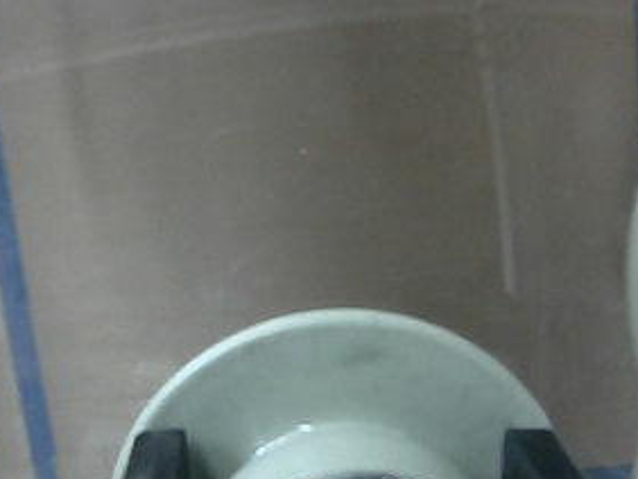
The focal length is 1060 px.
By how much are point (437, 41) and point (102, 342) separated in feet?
0.544

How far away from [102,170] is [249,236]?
0.193 ft

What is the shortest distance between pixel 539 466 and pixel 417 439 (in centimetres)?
1.7

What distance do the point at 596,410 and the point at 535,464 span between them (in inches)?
11.00

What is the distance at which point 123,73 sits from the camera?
0.373 metres

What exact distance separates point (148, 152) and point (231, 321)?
0.070 meters

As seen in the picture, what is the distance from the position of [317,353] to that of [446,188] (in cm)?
24.4

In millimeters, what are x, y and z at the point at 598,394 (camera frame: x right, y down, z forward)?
(106, 59, 407)

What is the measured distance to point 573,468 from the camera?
14.0 centimetres

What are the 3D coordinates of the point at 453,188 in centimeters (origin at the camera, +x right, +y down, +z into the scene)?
(4.9, -1.9, 38.9)

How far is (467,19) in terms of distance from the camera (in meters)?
0.370

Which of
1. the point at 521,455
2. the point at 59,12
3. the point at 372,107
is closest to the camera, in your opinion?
the point at 521,455

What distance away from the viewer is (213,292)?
0.393 metres

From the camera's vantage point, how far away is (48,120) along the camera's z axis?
1.239 ft

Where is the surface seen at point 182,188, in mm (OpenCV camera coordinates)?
(-50, -19, 385)

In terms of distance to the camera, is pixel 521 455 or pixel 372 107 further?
pixel 372 107

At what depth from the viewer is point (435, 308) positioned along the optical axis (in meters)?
0.397

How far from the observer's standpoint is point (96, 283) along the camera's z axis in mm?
392

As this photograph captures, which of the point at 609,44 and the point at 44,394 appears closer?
the point at 609,44

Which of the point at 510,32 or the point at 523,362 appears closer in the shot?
the point at 510,32

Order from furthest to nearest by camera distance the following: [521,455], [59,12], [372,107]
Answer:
[372,107] → [59,12] → [521,455]

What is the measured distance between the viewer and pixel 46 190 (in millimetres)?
384

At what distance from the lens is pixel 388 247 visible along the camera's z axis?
0.393 meters
